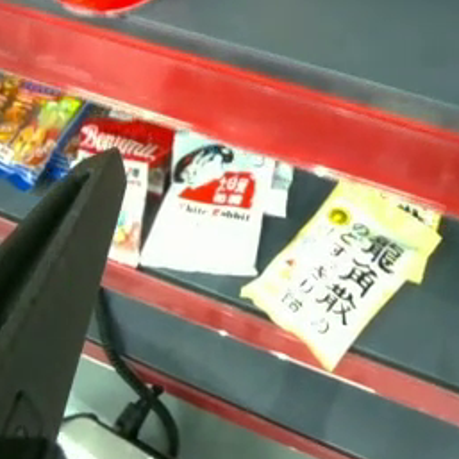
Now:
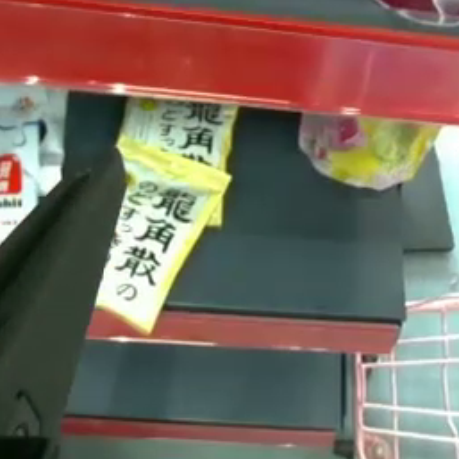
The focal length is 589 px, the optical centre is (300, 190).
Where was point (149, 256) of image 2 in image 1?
[347, 296]
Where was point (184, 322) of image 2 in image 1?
[365, 367]
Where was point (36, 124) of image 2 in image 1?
hidden
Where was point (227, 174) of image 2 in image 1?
[438, 234]
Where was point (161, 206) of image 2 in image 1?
[369, 251]
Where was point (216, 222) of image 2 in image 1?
[417, 280]
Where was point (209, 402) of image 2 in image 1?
[362, 439]
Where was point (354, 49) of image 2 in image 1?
out of view
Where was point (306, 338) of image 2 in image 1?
out of view
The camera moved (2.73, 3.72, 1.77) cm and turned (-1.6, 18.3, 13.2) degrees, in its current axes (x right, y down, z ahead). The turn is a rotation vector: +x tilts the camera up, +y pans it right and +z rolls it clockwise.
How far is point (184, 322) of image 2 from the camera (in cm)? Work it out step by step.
Same point in image 1: (365, 367)
Lens distortion: small
With the camera's turn undone = (365, 367) rotated by (1.6, -18.3, -13.2) degrees = (214, 352)
Parallax in x = 214 - 184 = 30 px
Pixels from centre = 214 - 300 = -86 px
Depth = (focal length * move right - pixels from centre * move ahead) / parallax = (589 * 2.73 - (-86) * 1.77) / 30 = (1607.97 - (-152.22)) / 30 = 1760.19 / 30 = 58.7 cm
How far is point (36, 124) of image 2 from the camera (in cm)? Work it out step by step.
Same point in image 1: hidden, so can't triangulate
Depth ≈ 62.4 cm
